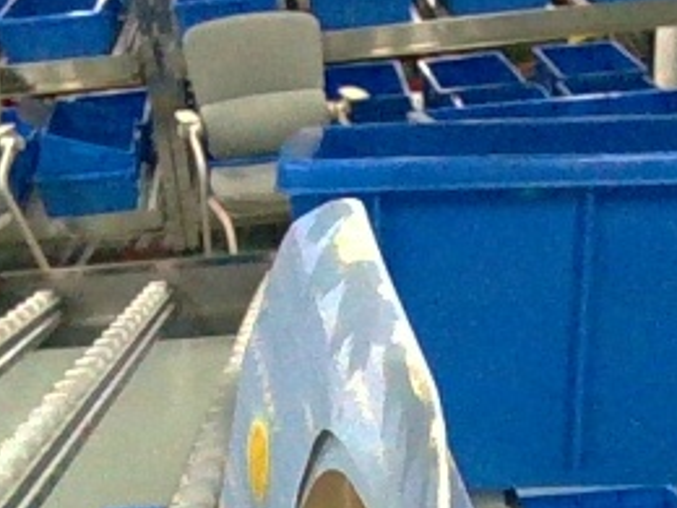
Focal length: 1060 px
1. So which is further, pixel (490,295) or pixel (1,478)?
Pixel (1,478).
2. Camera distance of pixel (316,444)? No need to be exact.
5 in.
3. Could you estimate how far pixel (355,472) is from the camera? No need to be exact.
5 in.
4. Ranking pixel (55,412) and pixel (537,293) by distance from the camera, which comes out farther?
Pixel (55,412).
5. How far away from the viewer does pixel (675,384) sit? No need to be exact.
21 in.
